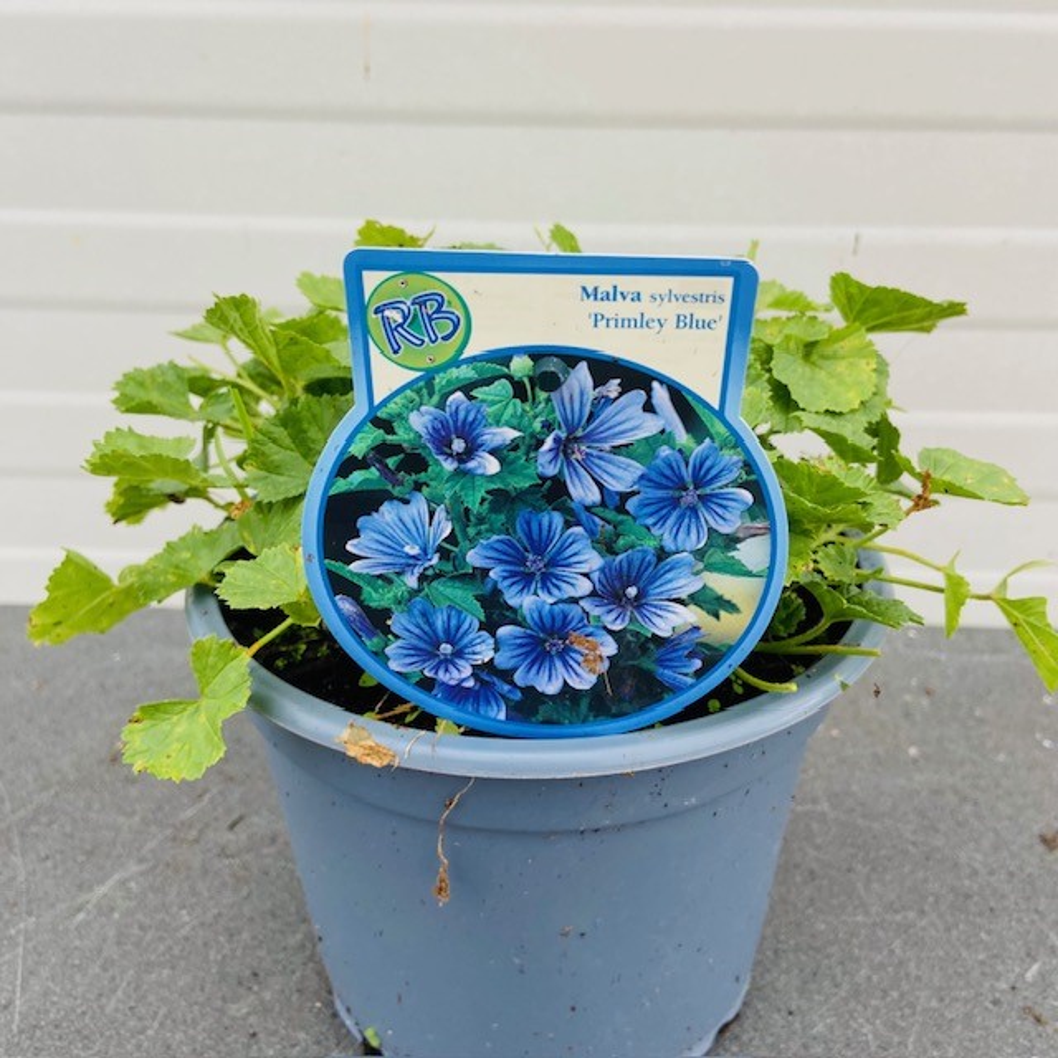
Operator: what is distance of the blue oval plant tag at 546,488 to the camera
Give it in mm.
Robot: 419 millimetres
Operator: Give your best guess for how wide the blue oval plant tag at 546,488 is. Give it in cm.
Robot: 11.4 centimetres
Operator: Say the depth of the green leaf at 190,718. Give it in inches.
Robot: 17.3 inches
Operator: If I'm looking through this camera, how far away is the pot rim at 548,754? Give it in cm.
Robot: 42.1 centimetres
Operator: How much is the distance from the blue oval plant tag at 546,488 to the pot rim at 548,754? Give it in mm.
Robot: 66 millimetres
